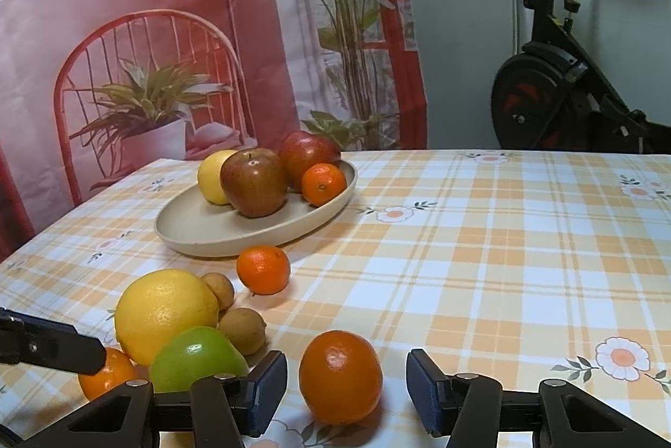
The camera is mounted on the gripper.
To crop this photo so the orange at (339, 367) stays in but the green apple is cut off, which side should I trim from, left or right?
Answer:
left
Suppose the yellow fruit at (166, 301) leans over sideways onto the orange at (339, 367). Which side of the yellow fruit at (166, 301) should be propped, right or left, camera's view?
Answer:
right
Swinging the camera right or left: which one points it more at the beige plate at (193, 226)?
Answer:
left
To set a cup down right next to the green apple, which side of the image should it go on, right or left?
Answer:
left
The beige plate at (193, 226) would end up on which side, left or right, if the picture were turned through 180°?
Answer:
right
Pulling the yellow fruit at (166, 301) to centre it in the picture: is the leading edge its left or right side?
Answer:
right
